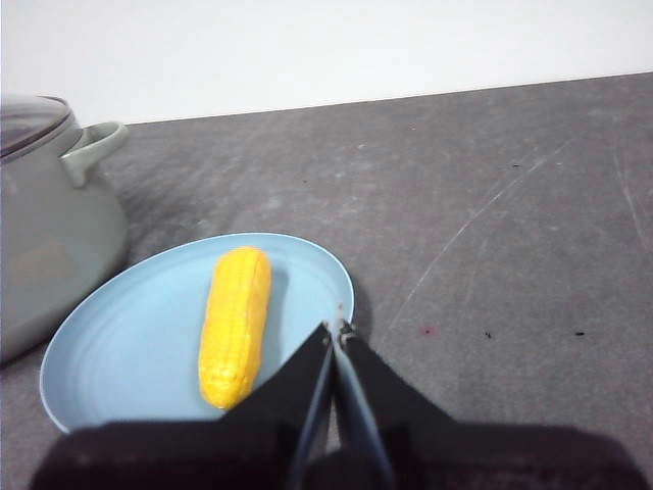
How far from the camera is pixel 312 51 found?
722 millimetres

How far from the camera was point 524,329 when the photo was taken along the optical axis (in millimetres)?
290

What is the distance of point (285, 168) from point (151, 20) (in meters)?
0.379

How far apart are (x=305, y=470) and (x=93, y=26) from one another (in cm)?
85.5

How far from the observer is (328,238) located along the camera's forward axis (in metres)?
0.415

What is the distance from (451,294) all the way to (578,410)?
0.110 m

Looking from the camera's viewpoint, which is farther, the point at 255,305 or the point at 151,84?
the point at 151,84

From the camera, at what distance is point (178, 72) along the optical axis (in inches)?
30.28

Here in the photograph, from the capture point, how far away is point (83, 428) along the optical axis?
0.253 m

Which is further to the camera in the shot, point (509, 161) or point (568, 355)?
point (509, 161)

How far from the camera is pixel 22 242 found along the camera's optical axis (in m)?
0.296

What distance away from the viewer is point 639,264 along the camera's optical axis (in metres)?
0.324

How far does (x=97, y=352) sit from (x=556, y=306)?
0.307 metres

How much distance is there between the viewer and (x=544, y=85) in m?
0.694

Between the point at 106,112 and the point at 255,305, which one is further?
the point at 106,112

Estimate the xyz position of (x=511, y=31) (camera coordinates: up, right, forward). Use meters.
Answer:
(0.307, 0.256, 0.668)

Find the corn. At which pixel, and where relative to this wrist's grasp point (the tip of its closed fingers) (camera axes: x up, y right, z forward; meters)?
[235, 325], offset (-0.023, -0.059, 0.141)

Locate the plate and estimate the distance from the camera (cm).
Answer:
[111,346], 31.8 cm

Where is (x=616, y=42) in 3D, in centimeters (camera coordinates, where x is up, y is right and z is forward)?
(28.7, 40.2, 65.7)
